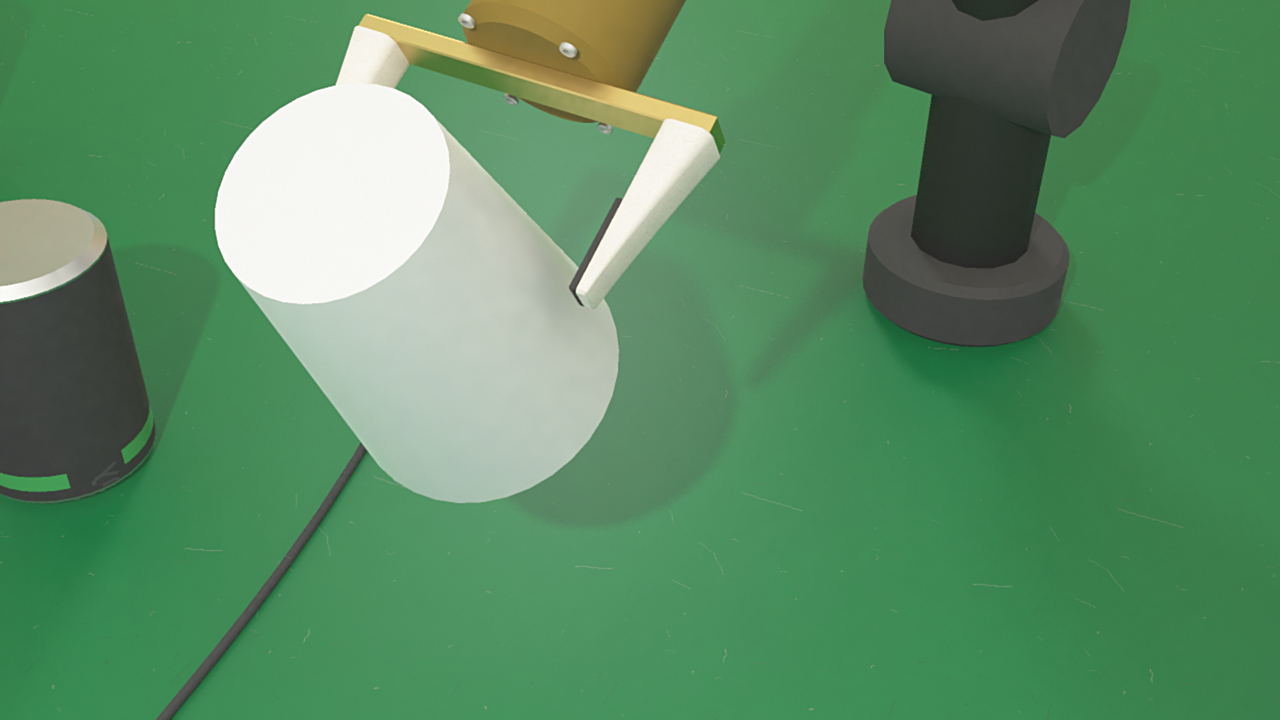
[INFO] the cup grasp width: 2.8 in
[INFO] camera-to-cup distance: 13.4 in
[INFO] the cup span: 5.2 in
